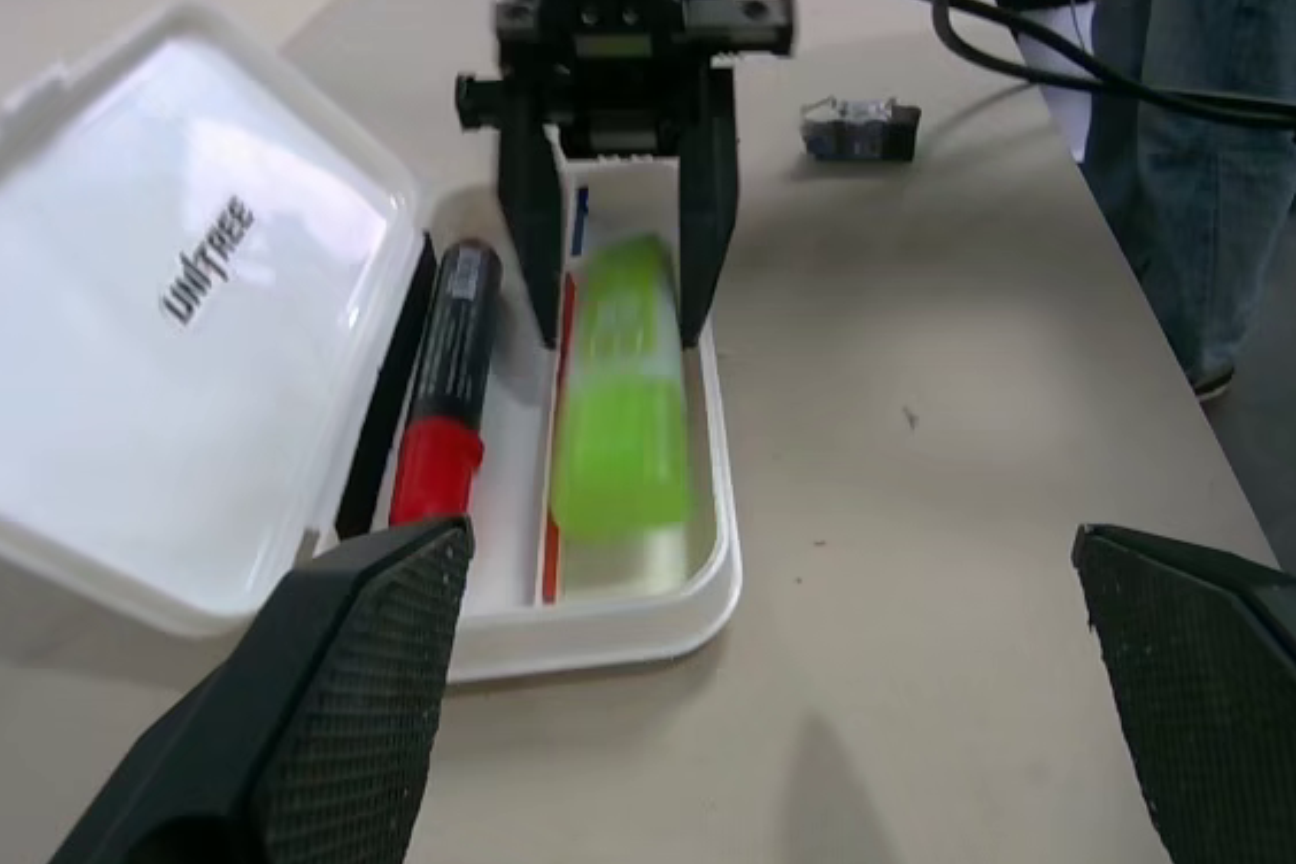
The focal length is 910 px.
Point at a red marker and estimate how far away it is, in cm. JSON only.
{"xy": [444, 384], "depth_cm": 23.2}
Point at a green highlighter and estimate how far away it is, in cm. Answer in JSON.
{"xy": [619, 389], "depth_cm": 21.5}
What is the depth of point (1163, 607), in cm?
8.5
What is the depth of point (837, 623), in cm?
19.8
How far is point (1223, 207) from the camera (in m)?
0.989
